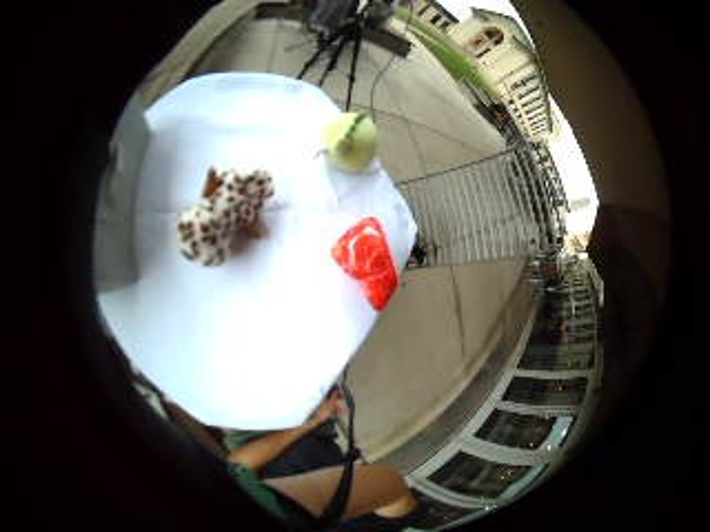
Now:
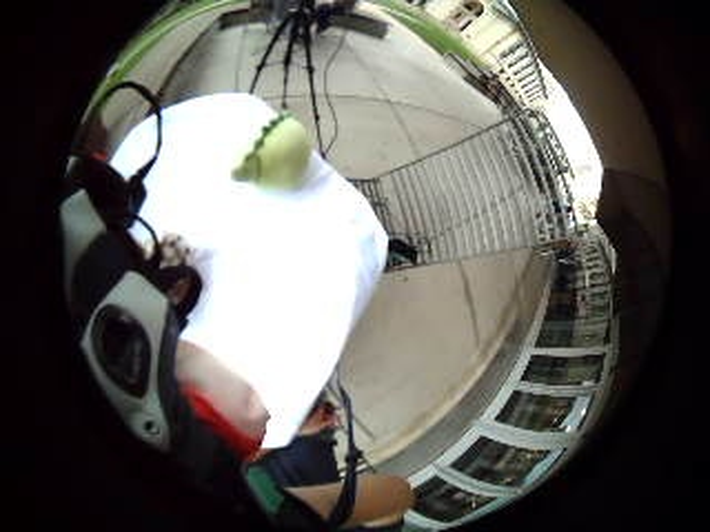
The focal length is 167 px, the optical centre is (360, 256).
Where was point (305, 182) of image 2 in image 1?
[363, 175]
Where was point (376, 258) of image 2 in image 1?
[405, 246]
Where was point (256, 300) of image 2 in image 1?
[315, 259]
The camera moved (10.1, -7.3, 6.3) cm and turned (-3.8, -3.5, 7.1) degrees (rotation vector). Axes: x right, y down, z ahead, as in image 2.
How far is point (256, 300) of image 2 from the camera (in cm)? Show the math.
Same point in image 1: (315, 259)
Lens distortion: too large to triangulate
Depth by eye ≈ 22.8 cm
